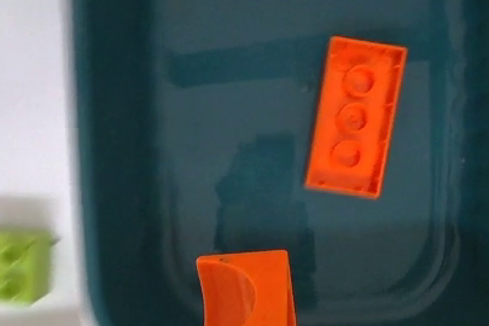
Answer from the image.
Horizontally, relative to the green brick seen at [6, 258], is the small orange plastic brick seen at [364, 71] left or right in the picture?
right
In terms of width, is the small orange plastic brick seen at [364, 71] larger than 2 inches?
no
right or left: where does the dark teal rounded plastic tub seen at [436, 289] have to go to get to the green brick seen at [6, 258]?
left
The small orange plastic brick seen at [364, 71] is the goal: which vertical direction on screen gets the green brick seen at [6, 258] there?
up
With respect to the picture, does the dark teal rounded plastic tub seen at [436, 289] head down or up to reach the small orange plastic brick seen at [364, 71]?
up
